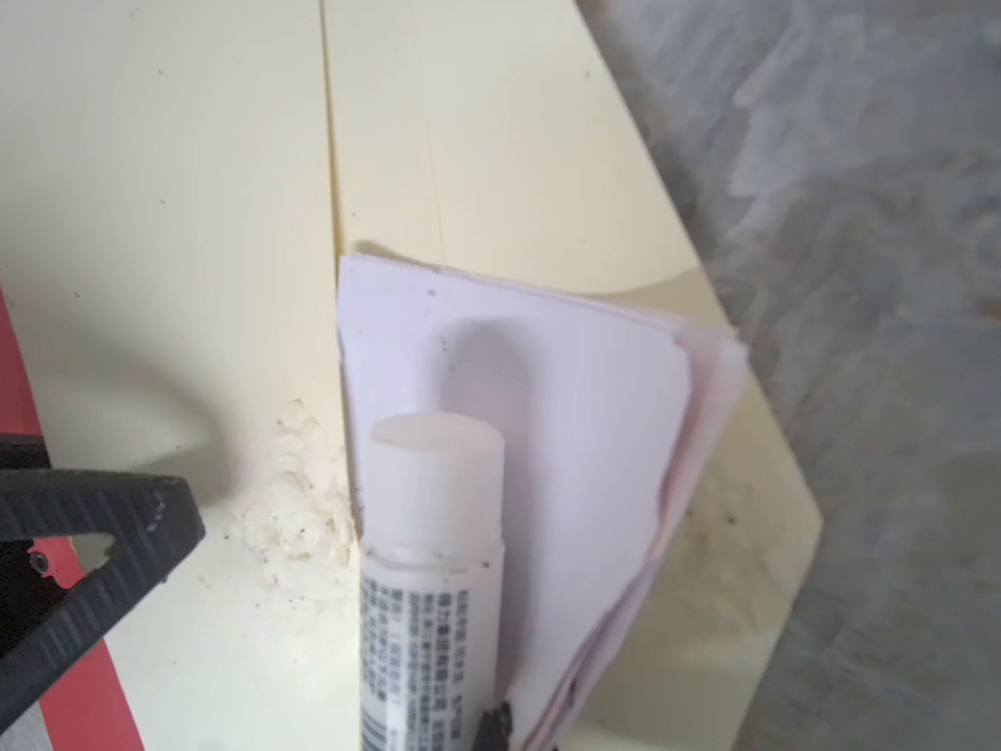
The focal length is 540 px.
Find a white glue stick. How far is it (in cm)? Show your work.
Location: (434, 703)
Endpoints: (361, 644), (496, 645)
Apparent span = √((496 − 361)² + (645 − 644)²) = 135 px
Real span ≈ 2.2 cm
Depth = focal length × real span ÷ apparent span = 540 × 2.2 ÷ 135 = 8.8 cm
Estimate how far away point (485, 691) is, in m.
0.090
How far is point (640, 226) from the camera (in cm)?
8.2
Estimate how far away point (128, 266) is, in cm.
12.6
